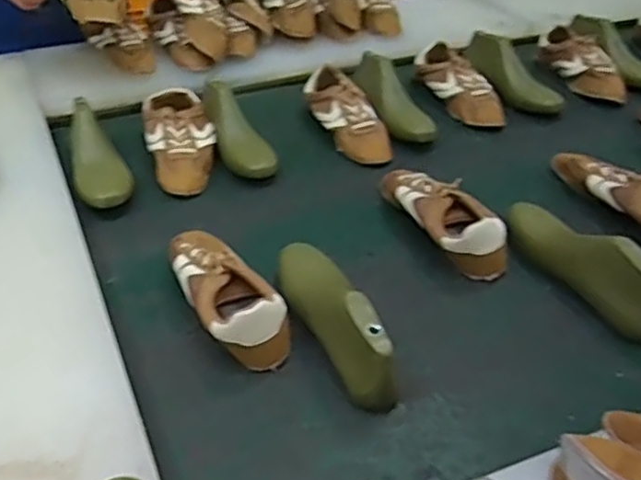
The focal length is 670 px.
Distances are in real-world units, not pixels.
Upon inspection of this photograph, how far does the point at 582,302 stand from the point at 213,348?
44.8cm

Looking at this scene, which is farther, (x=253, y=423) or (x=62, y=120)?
(x=62, y=120)

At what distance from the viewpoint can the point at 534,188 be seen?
1065 millimetres

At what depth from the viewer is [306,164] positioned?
1.051 meters

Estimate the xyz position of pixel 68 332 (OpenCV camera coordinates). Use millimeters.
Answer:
(-265, 97, 677)

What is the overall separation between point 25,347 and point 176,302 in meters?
0.185

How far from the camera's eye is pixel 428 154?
1124mm

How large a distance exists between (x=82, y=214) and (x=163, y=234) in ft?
0.393

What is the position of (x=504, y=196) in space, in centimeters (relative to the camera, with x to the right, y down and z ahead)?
(28.6, -6.9, 108.2)

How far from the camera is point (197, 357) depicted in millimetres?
725

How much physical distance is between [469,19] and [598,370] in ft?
3.500

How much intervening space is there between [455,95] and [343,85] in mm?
216

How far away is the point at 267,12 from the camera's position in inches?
51.16

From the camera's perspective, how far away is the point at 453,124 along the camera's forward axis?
3.851ft

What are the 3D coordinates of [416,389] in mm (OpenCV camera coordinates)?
(99, 157, 712)

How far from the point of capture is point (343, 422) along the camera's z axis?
0.681m

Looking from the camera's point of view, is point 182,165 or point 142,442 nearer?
point 142,442

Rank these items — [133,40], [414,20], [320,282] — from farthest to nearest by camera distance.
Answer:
1. [414,20]
2. [133,40]
3. [320,282]

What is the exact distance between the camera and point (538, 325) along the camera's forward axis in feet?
2.699

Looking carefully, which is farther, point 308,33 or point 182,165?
point 308,33

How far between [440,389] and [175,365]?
11.19 inches

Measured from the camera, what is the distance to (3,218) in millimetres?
808

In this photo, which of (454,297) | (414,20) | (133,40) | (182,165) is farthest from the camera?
(414,20)
